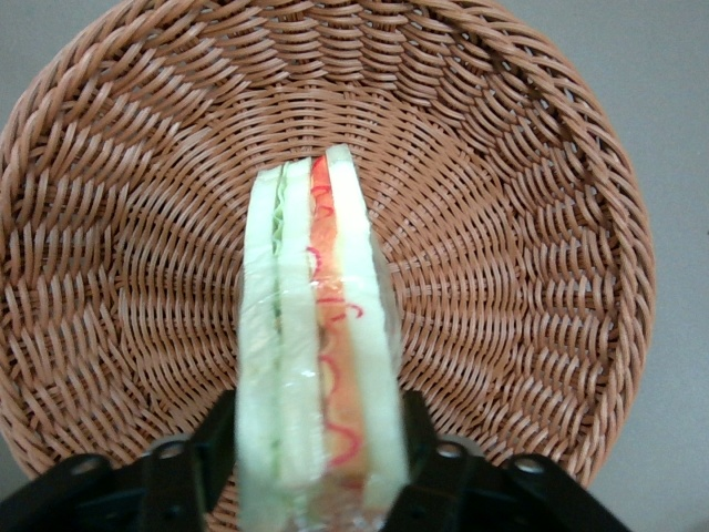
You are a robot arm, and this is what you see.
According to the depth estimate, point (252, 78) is 20.3 centimeters from the camera.
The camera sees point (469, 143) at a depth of 21.4 centimeters.
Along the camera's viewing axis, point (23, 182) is 17.9 centimeters out.
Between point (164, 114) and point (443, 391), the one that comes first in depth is point (164, 114).
